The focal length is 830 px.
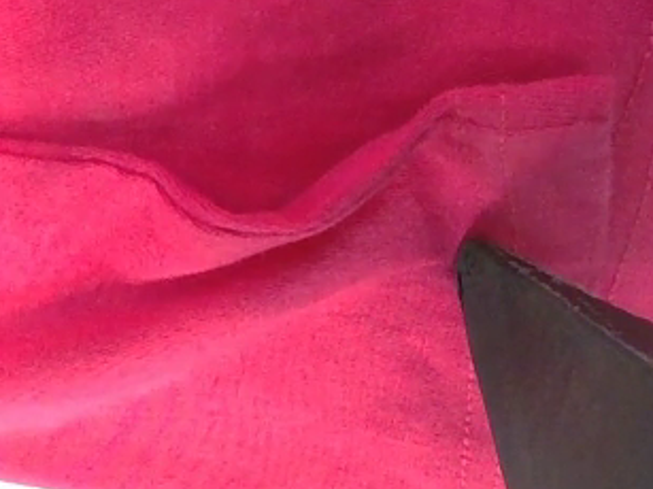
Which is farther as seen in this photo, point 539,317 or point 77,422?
point 77,422

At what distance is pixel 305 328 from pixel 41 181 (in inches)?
2.31

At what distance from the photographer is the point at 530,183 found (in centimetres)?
13.8

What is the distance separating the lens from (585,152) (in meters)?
0.13

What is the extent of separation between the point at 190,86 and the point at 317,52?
2.3cm

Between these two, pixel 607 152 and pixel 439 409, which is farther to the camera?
pixel 439 409

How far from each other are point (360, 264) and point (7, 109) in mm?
72

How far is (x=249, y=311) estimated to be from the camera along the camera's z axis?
0.519 feet

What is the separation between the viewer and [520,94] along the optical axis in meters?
0.13

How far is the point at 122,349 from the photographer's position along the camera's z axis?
0.17m

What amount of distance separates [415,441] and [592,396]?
0.255ft

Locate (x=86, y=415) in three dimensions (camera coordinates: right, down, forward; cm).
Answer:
(-5.4, 3.9, 18.6)

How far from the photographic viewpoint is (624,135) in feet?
0.45

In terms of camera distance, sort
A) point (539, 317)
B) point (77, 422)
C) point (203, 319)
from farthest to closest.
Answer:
point (77, 422), point (203, 319), point (539, 317)

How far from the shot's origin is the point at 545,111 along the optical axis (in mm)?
130

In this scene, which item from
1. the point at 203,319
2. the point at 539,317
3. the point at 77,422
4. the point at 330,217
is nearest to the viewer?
the point at 539,317

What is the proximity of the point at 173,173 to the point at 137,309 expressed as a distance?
0.03 metres

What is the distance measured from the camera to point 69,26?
0.14m

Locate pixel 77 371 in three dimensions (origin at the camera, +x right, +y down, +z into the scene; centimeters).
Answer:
(-5.3, 2.7, 17.3)

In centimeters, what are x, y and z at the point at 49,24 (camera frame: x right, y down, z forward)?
(-4.9, -3.9, 14.0)

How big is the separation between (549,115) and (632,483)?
0.189ft

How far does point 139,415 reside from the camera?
18.5 centimetres

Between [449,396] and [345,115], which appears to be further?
[449,396]
